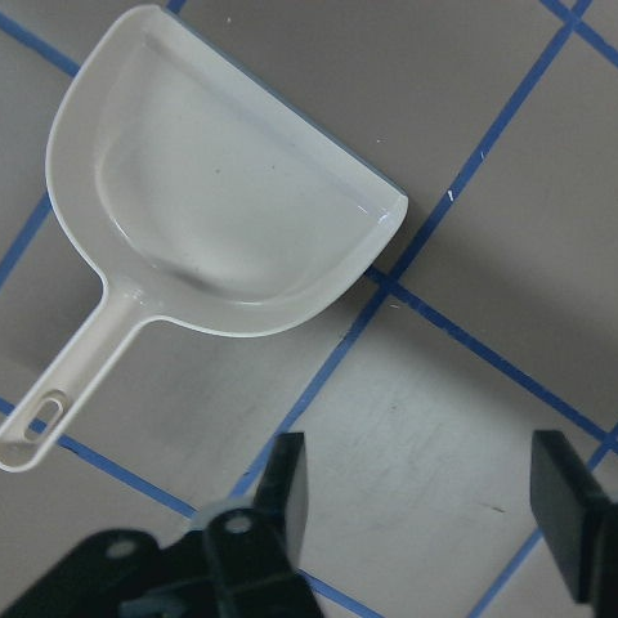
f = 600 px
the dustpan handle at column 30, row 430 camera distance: 41 cm
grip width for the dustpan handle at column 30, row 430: 3 cm
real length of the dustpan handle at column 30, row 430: 13 cm
